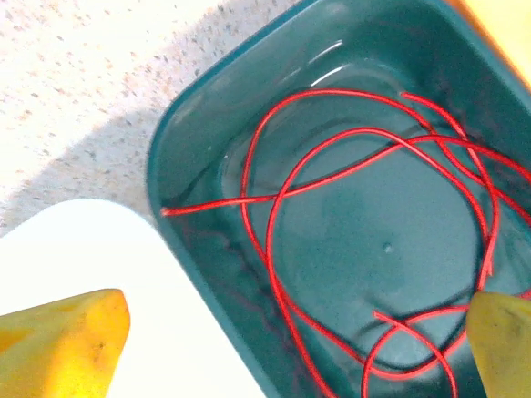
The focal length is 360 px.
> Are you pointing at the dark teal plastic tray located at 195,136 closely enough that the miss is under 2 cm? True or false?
false
